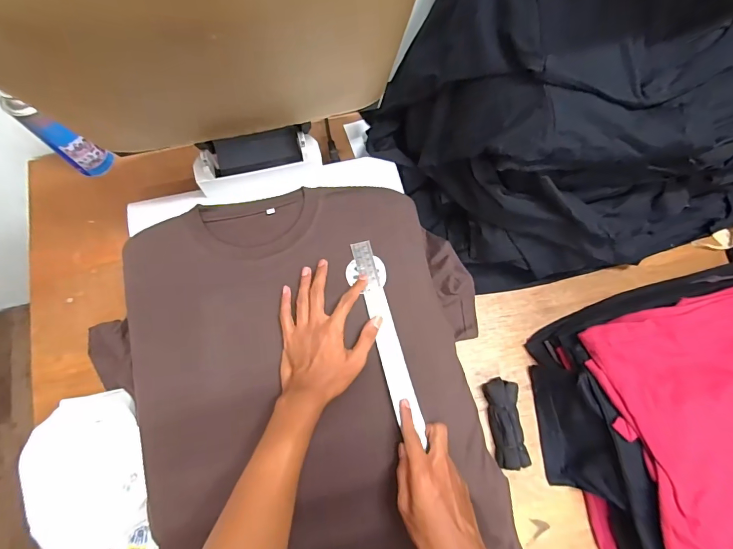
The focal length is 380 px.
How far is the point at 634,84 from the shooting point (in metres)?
0.416

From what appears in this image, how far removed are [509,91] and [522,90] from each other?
15 millimetres

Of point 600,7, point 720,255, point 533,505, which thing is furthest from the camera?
point 720,255

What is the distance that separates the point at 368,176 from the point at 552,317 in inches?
15.54

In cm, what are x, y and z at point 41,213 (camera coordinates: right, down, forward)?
(-54.2, -10.2, 63.9)

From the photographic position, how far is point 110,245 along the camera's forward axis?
665 mm

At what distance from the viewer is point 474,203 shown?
0.553m

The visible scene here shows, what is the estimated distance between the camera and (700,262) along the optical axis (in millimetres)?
688

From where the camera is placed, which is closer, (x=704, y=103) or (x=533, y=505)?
(x=704, y=103)

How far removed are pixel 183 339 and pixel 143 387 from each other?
0.080 metres

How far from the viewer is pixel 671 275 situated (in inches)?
26.74

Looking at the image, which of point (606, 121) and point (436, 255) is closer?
point (606, 121)

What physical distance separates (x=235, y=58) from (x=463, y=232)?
41.0 centimetres

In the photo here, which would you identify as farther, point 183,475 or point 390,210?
point 390,210

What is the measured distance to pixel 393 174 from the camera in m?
0.621

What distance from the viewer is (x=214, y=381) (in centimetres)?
48.6

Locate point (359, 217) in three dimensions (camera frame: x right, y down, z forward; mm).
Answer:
(-10, -84, 565)

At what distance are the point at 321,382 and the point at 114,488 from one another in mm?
348

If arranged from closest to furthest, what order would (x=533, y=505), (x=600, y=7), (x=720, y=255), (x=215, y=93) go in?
(x=600, y=7) → (x=215, y=93) → (x=533, y=505) → (x=720, y=255)

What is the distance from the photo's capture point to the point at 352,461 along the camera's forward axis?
0.494 m

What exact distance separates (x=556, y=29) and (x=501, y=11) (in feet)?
0.234

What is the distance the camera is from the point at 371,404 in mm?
496

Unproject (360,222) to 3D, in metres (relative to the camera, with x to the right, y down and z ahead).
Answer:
(-0.009, -0.076, 0.563)
